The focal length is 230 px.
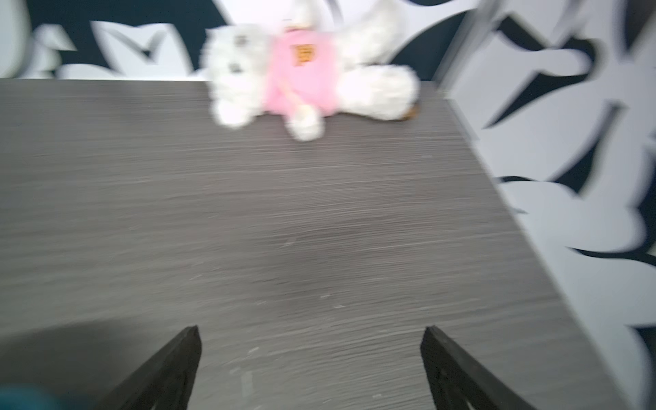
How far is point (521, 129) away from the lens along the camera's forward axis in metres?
0.392

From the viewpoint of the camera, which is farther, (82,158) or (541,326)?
(82,158)

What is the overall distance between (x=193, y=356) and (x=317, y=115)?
30.2 cm

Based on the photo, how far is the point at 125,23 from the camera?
0.376 metres

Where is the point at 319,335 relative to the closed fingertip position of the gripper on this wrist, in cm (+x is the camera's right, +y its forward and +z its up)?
(0.0, 14.2, -7.4)

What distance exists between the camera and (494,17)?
15.84 inches

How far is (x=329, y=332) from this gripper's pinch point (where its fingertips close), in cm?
16.1

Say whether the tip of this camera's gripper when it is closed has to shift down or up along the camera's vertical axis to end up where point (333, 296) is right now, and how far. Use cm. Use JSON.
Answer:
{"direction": "down", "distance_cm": 4.3}

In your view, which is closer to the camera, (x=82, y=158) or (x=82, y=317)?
(x=82, y=317)

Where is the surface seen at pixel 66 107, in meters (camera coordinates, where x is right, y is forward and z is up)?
(-0.412, 0.374, 0.150)

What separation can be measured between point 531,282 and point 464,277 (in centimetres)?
8.7

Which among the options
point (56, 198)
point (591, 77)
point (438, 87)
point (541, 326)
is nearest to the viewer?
point (541, 326)

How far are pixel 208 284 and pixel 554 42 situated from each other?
1.865 feet

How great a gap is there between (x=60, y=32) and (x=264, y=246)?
47.9 cm

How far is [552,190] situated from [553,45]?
20.2 centimetres

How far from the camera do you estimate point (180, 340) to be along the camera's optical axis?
83 mm

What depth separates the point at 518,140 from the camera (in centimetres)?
39.6

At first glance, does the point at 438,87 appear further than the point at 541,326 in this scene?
Yes

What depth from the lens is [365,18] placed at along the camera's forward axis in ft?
1.186

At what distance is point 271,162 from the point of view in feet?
1.125

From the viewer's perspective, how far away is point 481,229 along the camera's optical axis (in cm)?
31.9

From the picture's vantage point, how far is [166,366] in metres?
0.073

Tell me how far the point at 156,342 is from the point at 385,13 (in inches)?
19.60

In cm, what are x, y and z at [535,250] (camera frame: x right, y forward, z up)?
(29.4, 31.0, -5.6)

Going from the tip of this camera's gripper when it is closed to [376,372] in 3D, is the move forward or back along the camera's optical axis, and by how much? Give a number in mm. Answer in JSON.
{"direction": "forward", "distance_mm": 129}

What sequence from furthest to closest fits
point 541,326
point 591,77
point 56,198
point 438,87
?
1. point 438,87
2. point 591,77
3. point 56,198
4. point 541,326

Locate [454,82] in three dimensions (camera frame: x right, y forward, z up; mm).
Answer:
(283, 476, 240)
